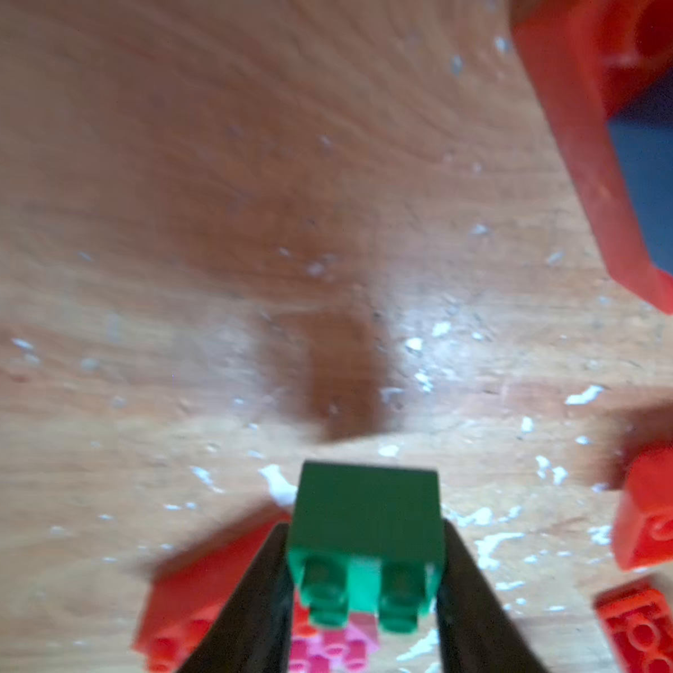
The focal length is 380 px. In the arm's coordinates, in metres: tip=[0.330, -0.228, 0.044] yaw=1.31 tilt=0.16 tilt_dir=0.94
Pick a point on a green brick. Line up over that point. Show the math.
Green brick: pixel (365, 500)
Going straight down, the gripper lands at: (357, 539)
Error right in the image: about 0.002 m
Error up in the image: about 0.015 m
Image right, in the arm's axes = (cos(yaw), sin(yaw)) = (cos(1.31), sin(1.31)) = (0.258, 0.966)
Image up, in the arm's axes = (-sin(yaw), cos(yaw)) = (-0.966, 0.258)
Move = error right * image right + error up * image up = 0.002 * (0.258, 0.966) + 0.015 * (-0.966, 0.258) = (-0.014, 0.006) m
Target = tip + move = (0.330, -0.228) + (-0.014, 0.006) = (0.316, -0.222) m
Length of the move = sqrt((-0.014)^2 + 0.006^2) = 0.015 m
Lined up already (within 0.02 m)? 0.015 < 0.02, so yes
